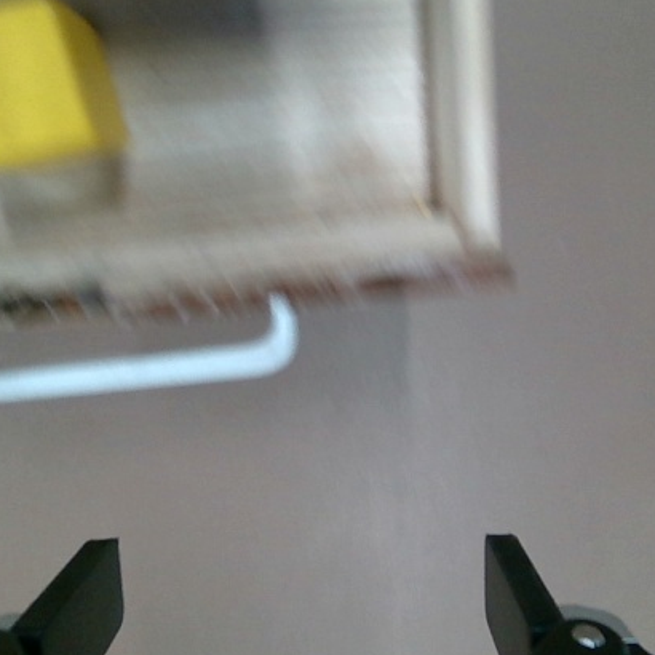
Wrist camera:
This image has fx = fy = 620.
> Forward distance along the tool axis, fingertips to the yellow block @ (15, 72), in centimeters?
5.8 centimeters
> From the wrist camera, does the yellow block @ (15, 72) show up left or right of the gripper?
left
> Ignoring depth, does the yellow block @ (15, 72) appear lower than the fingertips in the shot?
no
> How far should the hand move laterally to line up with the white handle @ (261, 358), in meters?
0.041 meters to the left
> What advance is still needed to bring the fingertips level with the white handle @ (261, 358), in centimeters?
24.1 centimeters
